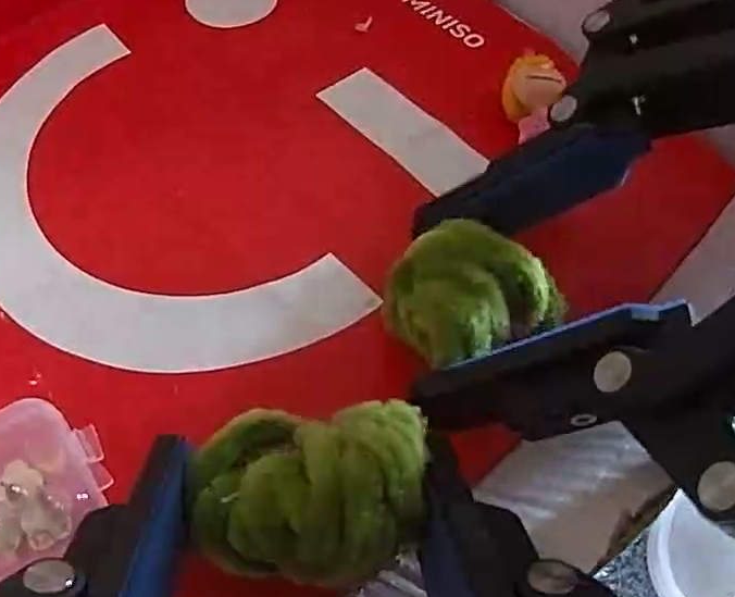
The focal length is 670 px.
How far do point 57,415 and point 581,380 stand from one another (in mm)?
100

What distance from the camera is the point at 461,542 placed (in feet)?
0.29

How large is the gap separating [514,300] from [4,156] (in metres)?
0.14

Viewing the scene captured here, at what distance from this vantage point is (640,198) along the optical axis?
18.2cm

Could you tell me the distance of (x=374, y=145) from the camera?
186mm

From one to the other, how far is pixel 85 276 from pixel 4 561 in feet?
0.24

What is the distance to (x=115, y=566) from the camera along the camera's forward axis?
0.258ft

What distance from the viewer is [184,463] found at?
109mm

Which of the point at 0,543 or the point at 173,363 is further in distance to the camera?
the point at 173,363

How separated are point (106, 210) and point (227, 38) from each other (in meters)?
0.08

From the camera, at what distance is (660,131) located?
0.444 ft

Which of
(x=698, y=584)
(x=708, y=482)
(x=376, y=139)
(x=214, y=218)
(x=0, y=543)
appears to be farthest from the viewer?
(x=376, y=139)

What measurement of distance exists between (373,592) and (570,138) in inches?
3.95

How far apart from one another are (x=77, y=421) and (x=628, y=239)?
0.485 ft

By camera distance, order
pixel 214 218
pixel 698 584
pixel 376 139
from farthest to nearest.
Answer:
pixel 376 139 > pixel 214 218 > pixel 698 584

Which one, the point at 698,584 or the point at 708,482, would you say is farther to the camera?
the point at 698,584

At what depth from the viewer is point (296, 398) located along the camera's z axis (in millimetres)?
143

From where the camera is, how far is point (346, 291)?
0.521 ft

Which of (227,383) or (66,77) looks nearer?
(227,383)

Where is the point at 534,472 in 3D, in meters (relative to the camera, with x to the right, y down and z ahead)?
(0.033, 0.034, 0.125)

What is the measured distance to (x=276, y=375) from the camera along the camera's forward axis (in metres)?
0.14

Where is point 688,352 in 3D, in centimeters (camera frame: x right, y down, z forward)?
(4.9, 0.8, 9.3)

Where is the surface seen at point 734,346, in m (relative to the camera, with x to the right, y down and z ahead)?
(0.054, 0.007, 0.087)
